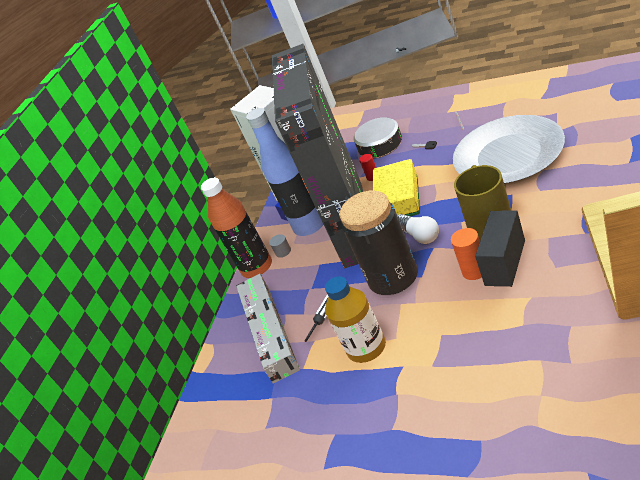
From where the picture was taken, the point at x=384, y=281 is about 1100 millimetres away.
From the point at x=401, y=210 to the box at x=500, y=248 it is 240 millimetres.
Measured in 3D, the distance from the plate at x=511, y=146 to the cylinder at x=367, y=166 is 242 millimetres.
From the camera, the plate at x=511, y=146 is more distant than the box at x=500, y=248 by 247 millimetres.
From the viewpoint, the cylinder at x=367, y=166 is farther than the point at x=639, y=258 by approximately 473 millimetres.
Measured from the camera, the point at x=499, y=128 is 1314 millimetres away.
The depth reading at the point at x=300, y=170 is 1086 millimetres.
